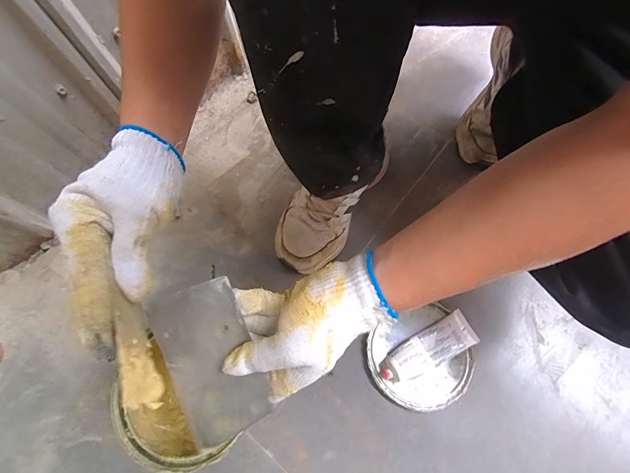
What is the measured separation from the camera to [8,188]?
45.4 centimetres

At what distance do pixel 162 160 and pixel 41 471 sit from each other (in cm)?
48.2

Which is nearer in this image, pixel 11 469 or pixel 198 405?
pixel 198 405

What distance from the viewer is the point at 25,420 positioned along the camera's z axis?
456 millimetres

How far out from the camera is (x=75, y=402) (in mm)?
467

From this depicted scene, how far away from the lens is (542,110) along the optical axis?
1.278ft

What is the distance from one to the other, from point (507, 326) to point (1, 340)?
78.0 centimetres

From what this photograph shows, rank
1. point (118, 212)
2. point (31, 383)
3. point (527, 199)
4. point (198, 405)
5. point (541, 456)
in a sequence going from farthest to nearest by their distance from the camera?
point (31, 383), point (541, 456), point (198, 405), point (118, 212), point (527, 199)

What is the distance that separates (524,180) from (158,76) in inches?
12.08

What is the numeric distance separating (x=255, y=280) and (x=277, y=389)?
25.7 centimetres

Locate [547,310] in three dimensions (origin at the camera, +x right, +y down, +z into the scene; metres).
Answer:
(0.356, 0.114, 0.488)

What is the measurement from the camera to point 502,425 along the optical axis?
1.455 feet

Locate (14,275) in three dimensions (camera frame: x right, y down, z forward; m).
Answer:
(-0.499, 0.064, 0.528)

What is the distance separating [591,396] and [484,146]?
1.315ft

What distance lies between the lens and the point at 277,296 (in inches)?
12.28

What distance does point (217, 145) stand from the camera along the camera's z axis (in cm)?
60.3

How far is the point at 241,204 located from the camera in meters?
0.568

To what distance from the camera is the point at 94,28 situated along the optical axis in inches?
16.63

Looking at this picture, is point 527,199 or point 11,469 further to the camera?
point 11,469

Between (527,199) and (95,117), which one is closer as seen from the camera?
(527,199)

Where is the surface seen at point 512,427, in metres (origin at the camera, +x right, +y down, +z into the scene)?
(0.274, 0.265, 0.442)

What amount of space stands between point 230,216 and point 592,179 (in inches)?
19.12

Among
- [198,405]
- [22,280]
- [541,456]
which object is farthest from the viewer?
[22,280]
